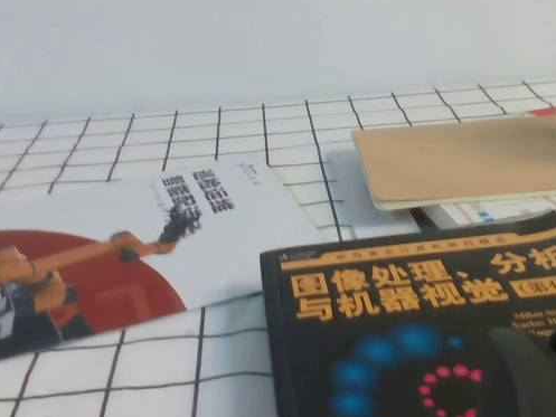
distance from the spot at pixel <392, 68> to the black textbook located at <417, 361>? Answer in mm. Use a full sentence. Answer: The 3D distance between the spot at pixel <392, 68> and the black textbook located at <417, 361> comes to 498 mm.
Let me know whether the black textbook located at <417, 361> is farther from the camera than 500 mm. Answer: nope
Say the depth of the spot at pixel <179, 285>. Answer in mm. Use a full sentence. Answer: The spot at pixel <179, 285> is at a depth of 455 mm.
Judging by depth only, is the spot at pixel <185, 72> nearer to the viewer than the spot at pixel <394, 323>? Answer: nope
From where this photo was taken, how far away is the spot at pixel <522, 283>? Answer in mm. Use a full sentence. Answer: In camera coordinates, the spot at pixel <522, 283> has a depth of 370 mm.
Say how much deeper the spot at pixel <392, 68> sits than the spot at pixel <533, 149>. Answer in mm. Use a full sentence. Answer: The spot at pixel <392, 68> is more remote from the camera than the spot at pixel <533, 149> by 210 mm.
How far away does the spot at pixel <128, 12> sit from the point where this was shot? Answer in mm. Use a full sentence. Answer: The spot at pixel <128, 12> is at a depth of 726 mm.
need distance the spot at pixel <128, 12> to the spot at pixel <394, 323>
Answer in mm. Use a full sentence. Answer: Measured in 3D, the distance from the spot at pixel <128, 12> to the spot at pixel <394, 323> is 509 mm.
